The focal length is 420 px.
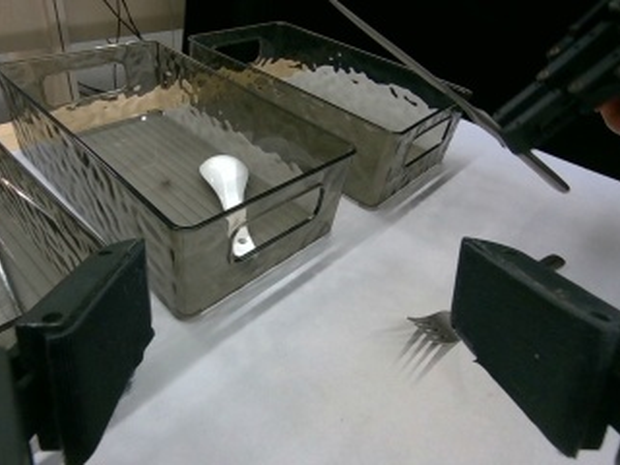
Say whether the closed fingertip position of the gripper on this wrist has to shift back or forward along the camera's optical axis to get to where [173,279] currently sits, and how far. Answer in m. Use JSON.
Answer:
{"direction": "forward", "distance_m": 0.118}

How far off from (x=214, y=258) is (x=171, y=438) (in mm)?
95

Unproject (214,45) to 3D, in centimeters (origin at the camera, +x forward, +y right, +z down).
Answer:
(46.3, -10.8, -21.0)

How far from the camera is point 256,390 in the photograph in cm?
22.9

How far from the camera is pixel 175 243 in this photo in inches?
8.34

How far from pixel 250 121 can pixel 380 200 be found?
0.134 metres

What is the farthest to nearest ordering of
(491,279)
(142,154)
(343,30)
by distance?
(343,30), (142,154), (491,279)

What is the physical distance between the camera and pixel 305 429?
8.62 inches

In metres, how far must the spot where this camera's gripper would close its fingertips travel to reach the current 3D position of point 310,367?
0.151

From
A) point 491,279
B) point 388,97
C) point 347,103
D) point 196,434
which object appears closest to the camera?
point 491,279

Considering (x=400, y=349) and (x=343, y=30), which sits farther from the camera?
(x=343, y=30)

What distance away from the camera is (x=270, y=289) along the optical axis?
287 mm

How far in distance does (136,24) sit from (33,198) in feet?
4.506

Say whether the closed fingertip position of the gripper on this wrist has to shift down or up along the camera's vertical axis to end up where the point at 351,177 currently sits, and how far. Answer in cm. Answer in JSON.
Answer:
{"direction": "up", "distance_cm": 5.6}

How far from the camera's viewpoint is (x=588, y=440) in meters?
0.074

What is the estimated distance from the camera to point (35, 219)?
0.244m

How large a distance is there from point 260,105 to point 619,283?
32.5 centimetres

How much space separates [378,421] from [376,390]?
0.72 inches

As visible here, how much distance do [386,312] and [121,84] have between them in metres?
0.335

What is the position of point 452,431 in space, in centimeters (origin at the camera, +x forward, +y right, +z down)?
(23.5, 7.6, 10.8)

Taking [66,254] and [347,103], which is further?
[347,103]

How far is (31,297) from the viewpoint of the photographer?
0.789 ft

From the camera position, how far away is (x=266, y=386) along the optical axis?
0.763ft

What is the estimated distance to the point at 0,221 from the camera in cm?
28.2

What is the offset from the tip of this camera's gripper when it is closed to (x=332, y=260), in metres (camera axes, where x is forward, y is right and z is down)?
(0.208, 0.018, 0.014)

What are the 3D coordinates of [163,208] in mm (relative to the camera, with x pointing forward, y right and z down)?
(328, -117, -19)

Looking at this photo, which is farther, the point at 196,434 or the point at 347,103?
the point at 347,103
